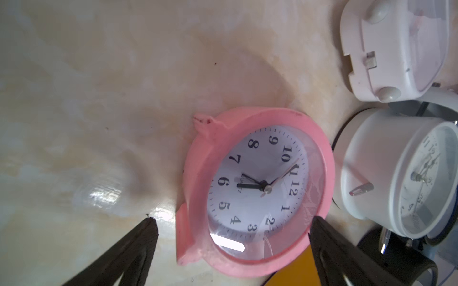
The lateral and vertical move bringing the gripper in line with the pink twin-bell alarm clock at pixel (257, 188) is 0.7 inches to the right and 0.5 inches up.
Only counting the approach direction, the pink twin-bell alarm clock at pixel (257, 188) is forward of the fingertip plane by 0.6 inches.
